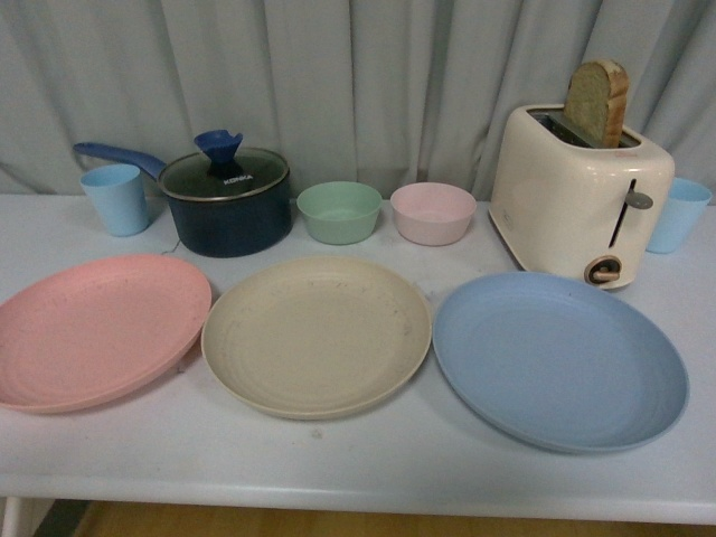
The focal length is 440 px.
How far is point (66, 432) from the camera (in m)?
0.375
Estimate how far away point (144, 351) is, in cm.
46.0
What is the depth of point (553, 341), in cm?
47.7
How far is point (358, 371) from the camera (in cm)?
42.3
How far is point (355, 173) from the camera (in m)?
0.677
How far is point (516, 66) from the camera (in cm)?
55.0
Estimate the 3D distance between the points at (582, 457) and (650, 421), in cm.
6.9
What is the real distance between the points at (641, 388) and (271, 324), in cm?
36.2
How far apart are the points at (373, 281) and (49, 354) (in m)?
0.343
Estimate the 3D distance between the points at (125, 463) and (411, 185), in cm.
50.0
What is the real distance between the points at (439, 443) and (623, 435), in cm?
15.0
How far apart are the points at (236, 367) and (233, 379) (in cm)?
1.6
